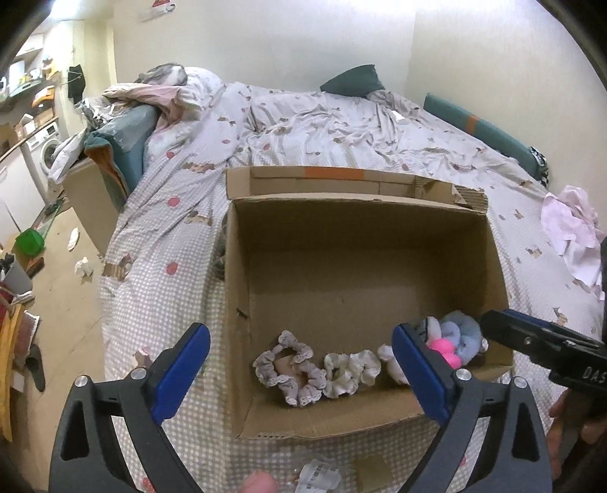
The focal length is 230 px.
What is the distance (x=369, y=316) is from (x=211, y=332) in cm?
19.0

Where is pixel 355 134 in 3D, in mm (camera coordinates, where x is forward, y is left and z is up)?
(733, -193, 439)

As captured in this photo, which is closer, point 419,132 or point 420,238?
point 420,238

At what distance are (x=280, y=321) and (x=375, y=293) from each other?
0.119 meters

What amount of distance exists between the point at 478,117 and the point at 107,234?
1827 mm

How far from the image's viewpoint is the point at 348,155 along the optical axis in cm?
61.6

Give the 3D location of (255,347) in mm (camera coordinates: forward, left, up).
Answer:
(238, 50, -98)

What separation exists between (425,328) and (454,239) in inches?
5.06

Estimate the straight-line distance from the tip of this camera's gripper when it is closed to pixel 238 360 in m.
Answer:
0.078

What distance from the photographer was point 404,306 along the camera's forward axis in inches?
10.62

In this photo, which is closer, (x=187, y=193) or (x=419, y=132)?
(x=187, y=193)

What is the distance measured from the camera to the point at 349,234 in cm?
25.2

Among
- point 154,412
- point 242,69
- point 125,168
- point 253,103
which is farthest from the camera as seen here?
point 242,69

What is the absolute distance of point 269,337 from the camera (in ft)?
0.800

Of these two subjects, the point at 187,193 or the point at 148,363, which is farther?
the point at 187,193

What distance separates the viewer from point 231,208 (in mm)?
179

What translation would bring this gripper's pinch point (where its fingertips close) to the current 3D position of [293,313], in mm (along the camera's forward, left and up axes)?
(126, 9, -27)

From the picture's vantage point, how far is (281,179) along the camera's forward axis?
1.151 feet

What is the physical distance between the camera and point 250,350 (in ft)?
0.772

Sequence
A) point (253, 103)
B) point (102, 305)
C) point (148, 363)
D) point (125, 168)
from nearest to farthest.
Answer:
point (148, 363) → point (102, 305) → point (125, 168) → point (253, 103)

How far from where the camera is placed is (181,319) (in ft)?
0.855

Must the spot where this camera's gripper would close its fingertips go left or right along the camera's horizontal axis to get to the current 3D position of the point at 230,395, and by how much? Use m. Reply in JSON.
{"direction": "left", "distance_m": 0.047}

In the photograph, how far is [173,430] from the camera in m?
0.169

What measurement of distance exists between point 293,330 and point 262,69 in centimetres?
152.1

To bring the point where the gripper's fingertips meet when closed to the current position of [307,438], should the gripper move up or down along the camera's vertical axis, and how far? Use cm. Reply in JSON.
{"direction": "down", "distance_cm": 9.1}

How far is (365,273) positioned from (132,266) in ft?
1.228

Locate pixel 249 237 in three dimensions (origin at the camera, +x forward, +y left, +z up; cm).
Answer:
(23.9, 5.4, 2.1)
